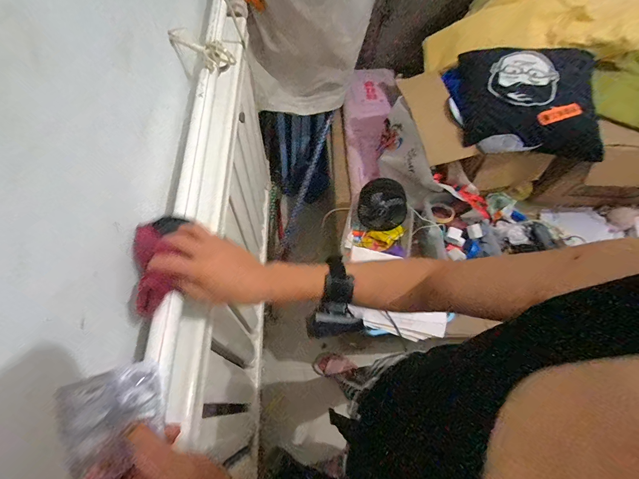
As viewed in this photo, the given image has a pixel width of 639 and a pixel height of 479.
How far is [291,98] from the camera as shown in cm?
114.6

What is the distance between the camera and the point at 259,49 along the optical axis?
99.4 centimetres

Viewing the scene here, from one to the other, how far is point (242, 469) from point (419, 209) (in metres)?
0.912

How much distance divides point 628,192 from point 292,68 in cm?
125.7

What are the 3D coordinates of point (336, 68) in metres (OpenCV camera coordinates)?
(0.060, -0.613, 1.084)

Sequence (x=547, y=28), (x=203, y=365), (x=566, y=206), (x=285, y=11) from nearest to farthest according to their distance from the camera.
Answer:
(x=203, y=365) < (x=285, y=11) < (x=547, y=28) < (x=566, y=206)

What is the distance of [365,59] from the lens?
1.540 meters

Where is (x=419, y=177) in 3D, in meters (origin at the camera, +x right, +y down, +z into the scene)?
(0.323, -0.200, 0.979)

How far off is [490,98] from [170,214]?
0.947 metres

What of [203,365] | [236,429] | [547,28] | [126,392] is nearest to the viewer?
[126,392]

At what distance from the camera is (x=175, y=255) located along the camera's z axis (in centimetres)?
35.9

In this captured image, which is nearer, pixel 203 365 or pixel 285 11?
pixel 203 365

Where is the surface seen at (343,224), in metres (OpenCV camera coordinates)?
(0.084, -0.051, 1.045)

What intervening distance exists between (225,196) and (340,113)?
92.6 cm

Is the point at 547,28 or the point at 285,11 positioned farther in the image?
the point at 547,28

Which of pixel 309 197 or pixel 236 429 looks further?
pixel 309 197

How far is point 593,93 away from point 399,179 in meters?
0.632

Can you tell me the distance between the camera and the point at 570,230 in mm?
1086

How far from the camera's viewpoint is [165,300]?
0.376 meters

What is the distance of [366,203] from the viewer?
0.977 m

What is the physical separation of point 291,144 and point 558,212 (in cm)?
116.7

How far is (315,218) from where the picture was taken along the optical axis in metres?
1.278

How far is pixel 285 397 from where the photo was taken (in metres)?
1.221
